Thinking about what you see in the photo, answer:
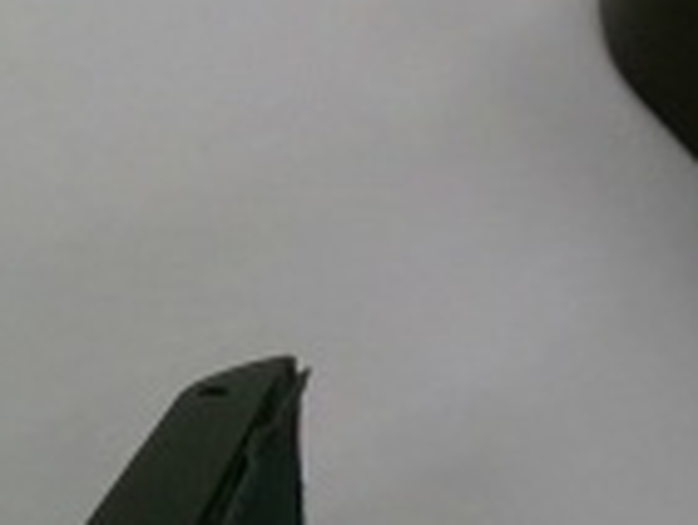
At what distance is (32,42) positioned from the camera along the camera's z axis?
0.225 metres

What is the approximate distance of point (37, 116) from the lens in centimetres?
21.4

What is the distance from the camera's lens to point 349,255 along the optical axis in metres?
0.197

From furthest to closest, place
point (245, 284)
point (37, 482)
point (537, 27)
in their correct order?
point (537, 27) > point (245, 284) > point (37, 482)

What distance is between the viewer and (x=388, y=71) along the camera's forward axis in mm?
222

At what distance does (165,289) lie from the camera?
19.3 cm

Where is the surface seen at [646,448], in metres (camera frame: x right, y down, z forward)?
(0.050, 0.031, 0.176)

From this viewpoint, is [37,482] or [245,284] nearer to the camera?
[37,482]

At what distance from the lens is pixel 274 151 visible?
0.690 ft

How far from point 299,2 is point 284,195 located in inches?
1.93

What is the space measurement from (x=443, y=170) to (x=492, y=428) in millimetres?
55

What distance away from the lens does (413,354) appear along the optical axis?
18.6 cm

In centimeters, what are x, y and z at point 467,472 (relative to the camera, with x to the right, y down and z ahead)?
(2.0, 3.5, 17.4)

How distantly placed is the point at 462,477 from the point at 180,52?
0.105m

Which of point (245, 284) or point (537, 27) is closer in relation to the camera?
point (245, 284)

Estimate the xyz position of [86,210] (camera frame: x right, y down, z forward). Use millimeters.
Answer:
(-47, -9, 203)

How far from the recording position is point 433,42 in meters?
0.226

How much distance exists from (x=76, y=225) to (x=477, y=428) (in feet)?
0.265

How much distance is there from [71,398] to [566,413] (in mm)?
82

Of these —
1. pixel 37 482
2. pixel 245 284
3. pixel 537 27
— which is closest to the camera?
pixel 37 482

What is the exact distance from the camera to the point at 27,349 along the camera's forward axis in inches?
7.35

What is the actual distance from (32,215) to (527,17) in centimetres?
10.7
